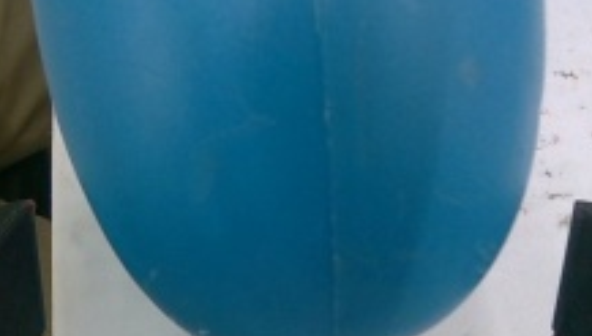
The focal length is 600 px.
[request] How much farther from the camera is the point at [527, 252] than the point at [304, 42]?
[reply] approx. 17.0 cm
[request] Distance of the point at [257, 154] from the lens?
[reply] approx. 4.8 cm
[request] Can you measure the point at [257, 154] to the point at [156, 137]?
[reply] approx. 0.9 cm
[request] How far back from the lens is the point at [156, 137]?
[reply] approx. 4.9 cm
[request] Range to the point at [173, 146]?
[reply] approx. 4.9 cm
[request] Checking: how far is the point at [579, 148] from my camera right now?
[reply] approx. 23.5 cm
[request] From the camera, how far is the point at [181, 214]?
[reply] approx. 5.1 cm
